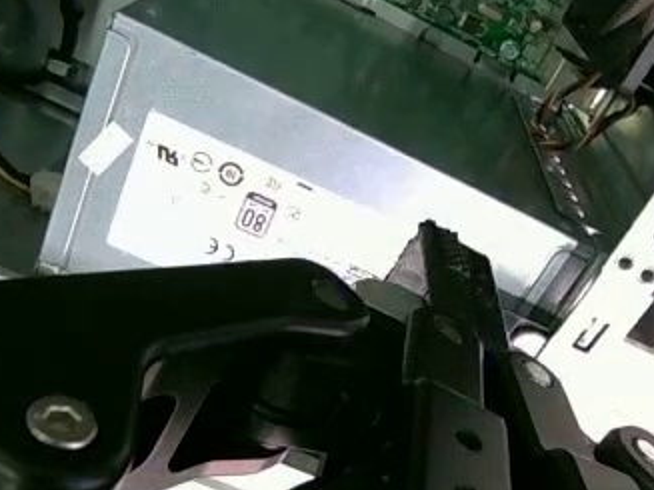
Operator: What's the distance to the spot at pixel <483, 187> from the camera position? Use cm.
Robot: It's roughly 21.4 cm from the lens.
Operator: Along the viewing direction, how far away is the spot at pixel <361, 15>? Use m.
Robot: About 0.341 m.
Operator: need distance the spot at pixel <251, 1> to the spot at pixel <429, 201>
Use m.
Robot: roughly 0.102 m
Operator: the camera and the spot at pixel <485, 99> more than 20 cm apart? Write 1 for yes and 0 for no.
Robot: 1
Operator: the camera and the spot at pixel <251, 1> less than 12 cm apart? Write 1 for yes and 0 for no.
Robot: 0
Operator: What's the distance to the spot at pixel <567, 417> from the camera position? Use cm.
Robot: Looks like 11.1 cm.
